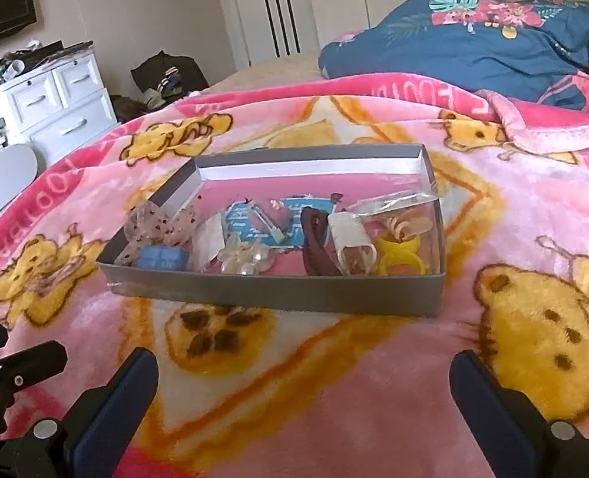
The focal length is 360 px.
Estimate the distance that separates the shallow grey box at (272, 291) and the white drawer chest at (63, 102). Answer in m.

1.548 metres

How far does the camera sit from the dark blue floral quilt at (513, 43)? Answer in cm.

47.5 centimetres

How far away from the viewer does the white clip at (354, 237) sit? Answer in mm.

264 millimetres

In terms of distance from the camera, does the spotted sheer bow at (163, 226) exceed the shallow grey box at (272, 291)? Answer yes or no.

yes

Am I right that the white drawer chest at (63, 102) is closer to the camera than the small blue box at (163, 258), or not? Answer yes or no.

no

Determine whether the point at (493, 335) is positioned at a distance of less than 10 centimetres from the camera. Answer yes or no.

no

